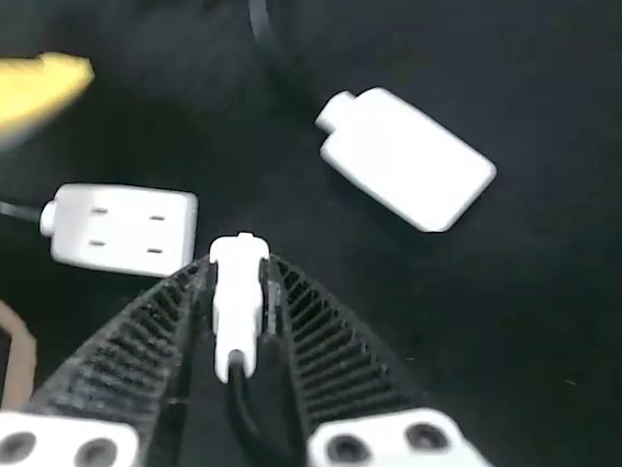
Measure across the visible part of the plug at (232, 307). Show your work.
Actual size ≈ 1.2 cm
Opposite edges: (212, 309), (262, 306)
Apparent size = √((262 − 212)² + (309 − 306)²) = 50 px
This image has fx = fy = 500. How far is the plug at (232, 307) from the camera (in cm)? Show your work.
Depth = focal length × actual size / apparent size = 500 × 1.2 / 50 = 12.0 cm
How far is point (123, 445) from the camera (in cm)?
7.3
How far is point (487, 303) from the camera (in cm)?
18.5
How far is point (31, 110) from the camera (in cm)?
13.7
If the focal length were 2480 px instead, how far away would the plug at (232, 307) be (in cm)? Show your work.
Depth = focal length × actual size / apparent size = 2480 × 1.2 / 50 = 59.5 cm
